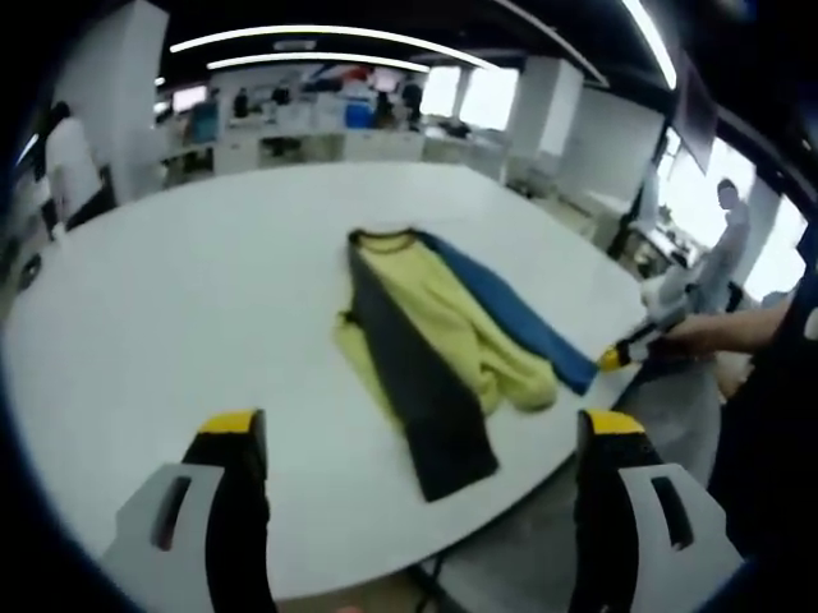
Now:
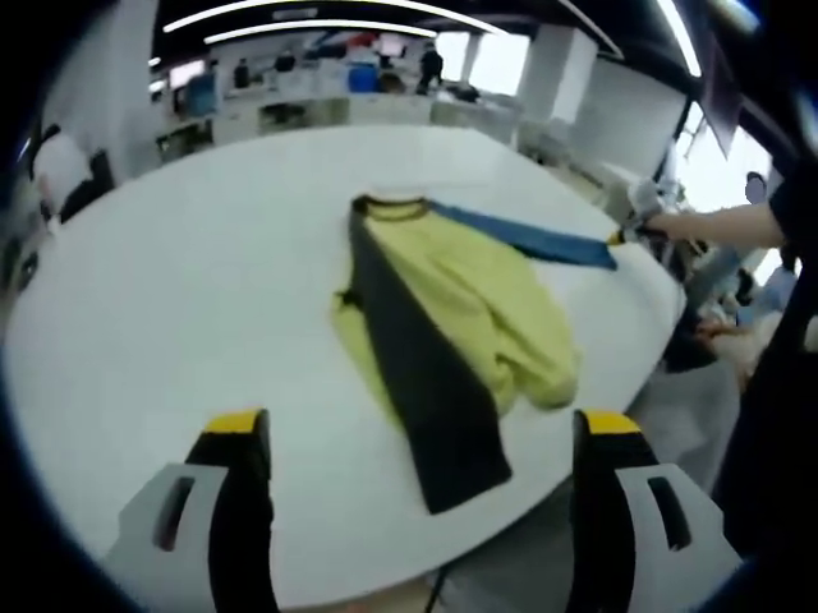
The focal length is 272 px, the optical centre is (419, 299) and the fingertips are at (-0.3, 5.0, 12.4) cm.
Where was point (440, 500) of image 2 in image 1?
[436, 489]
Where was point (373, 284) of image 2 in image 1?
[371, 306]
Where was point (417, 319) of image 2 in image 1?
[410, 336]
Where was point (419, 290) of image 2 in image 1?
[411, 311]
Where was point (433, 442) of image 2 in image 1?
[428, 437]
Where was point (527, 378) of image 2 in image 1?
[508, 383]
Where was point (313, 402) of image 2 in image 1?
[319, 406]
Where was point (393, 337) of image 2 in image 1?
[389, 350]
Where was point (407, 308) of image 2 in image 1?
[401, 326]
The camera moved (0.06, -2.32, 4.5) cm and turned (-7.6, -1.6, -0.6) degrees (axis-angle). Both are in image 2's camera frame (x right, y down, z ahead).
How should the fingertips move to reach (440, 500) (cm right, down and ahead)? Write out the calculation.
Match in image 1: (436, 489)
Lens distortion: too large to triangulate
Depth ≈ 18.9 cm
Right of the camera ≈ 1.9 cm
Down from the camera ≈ 17.5 cm
From the fingertips = (right, down, depth) - fingertips = (1.9, 17.5, 18.9) - (-0.3, 5.0, 12.4) = (2.2, 12.5, 6.5) cm
Between the fingers? no
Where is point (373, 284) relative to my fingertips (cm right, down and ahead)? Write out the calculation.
Match in image 1: (371, 306)
Lens distortion: too large to triangulate
Depth ≈ 33.5 cm
Right of the camera = (x - centre x) × depth / focal length = (373 - 419) × 33.5 / 272 = -5.7 cm
Down from the camera = (y - centre y) × depth / focal length = (284 - 299) × 33.5 / 272 = -1.8 cm
From the fingertips = (right, down, depth) - fingertips = (-5.7, -1.8, 33.5) - (-0.3, 5.0, 12.4) = (-5.4, -6.8, 21.1) cm
Between the fingers? no
